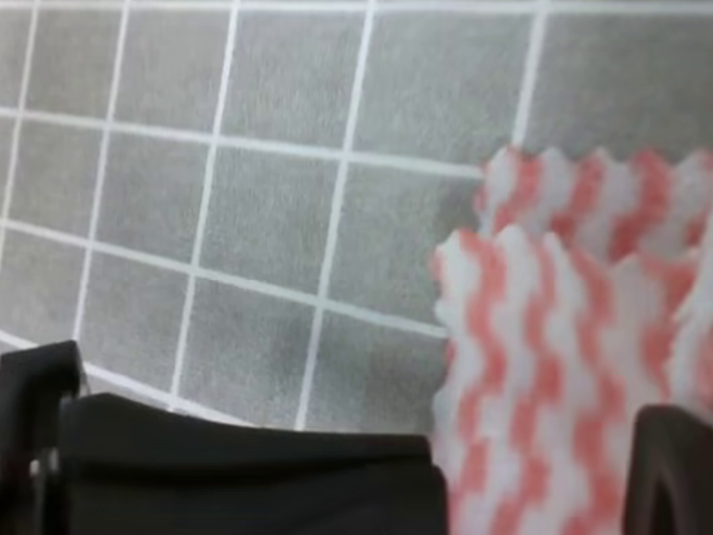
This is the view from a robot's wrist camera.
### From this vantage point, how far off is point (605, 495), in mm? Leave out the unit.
187

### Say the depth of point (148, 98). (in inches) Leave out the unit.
11.1

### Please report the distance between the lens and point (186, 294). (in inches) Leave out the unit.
10.5

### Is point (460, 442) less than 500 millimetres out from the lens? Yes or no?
Yes

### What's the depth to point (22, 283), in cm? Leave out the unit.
31.4

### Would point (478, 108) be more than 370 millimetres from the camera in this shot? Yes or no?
No

